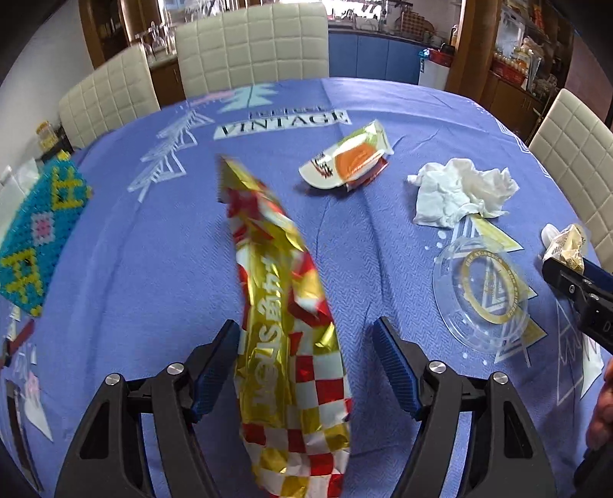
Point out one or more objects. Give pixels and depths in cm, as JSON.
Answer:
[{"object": "gold-and-red wrapper", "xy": [284, 307], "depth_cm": 11.1}]

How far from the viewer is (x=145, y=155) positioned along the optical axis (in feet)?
0.799

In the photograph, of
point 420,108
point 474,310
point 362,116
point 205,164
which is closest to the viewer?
point 474,310

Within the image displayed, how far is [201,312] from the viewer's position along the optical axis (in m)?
0.133

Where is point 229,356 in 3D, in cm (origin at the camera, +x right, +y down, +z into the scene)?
(-3.6, 4.5, 9.9)

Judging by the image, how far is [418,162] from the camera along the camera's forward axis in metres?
0.203

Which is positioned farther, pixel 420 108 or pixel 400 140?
pixel 420 108

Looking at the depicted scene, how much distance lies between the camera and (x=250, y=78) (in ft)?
1.519

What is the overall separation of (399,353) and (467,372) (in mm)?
69

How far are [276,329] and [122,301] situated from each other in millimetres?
129

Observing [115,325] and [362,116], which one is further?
[362,116]

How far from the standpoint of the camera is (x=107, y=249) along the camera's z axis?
0.535ft

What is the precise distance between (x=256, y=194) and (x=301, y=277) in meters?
0.046

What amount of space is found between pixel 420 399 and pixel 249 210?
114mm

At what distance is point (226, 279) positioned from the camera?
0.475 ft

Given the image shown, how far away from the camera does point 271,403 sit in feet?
0.303

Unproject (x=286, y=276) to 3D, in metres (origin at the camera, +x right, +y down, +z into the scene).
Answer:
(-0.009, 0.008, 0.112)

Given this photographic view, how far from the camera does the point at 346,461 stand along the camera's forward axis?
7.4 centimetres
